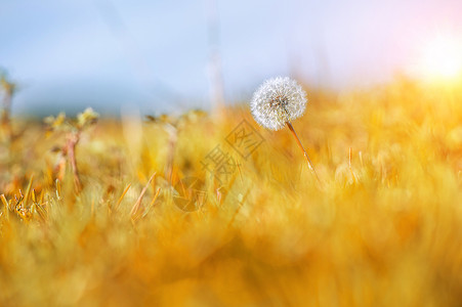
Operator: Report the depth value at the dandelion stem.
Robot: about 50.3 cm
